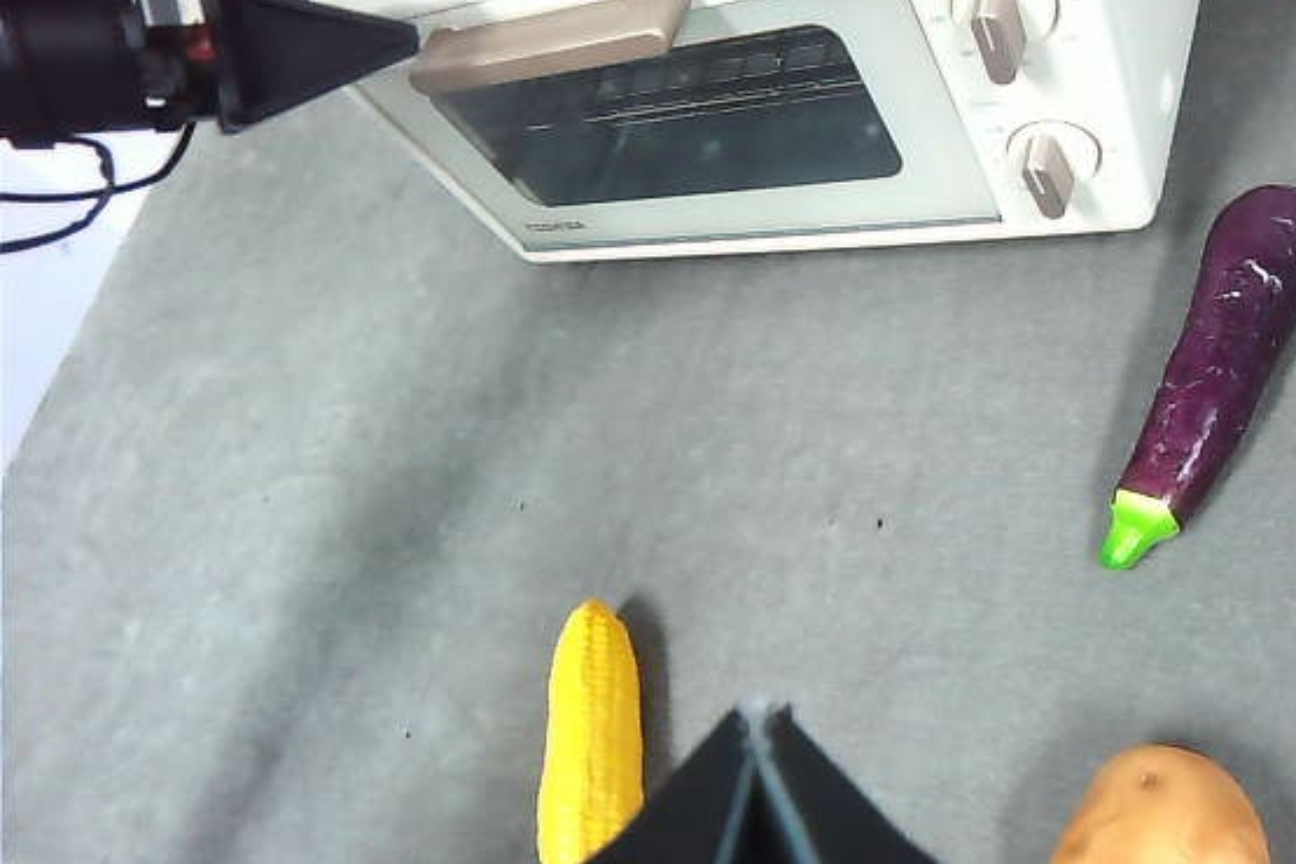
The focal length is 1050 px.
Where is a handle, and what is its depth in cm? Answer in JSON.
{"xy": [624, 29], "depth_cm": 39.1}
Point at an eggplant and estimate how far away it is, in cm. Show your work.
Pixel: (1264, 246)
Edges: (1159, 540), (1287, 187)
Apparent size = sqrt((1287 - 1159)^2 + (540 - 187)^2) = 375 px
True size ≈ 15.0 cm
Depth = focal length * true size / apparent size = 1050 * 15.0 / 375 = 42.0 cm
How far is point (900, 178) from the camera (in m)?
0.468
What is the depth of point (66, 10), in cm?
36.9
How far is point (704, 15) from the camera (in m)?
0.405
